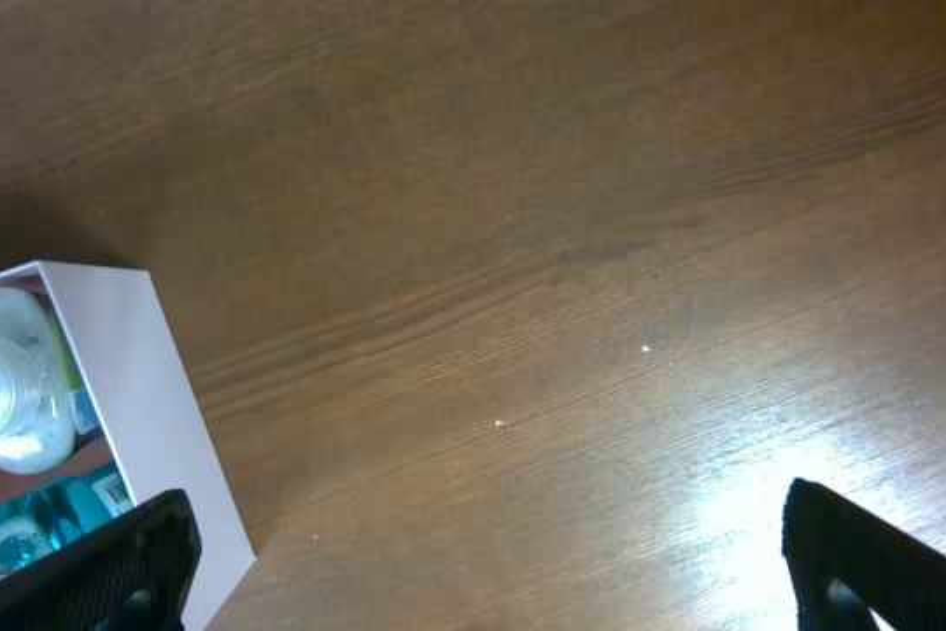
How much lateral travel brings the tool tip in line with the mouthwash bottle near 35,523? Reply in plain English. 17.7 centimetres to the left.
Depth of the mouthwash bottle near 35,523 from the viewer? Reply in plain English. Around 23.0 centimetres.
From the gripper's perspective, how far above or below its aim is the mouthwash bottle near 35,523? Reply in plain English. Moving 10.2 centimetres down aligns it.
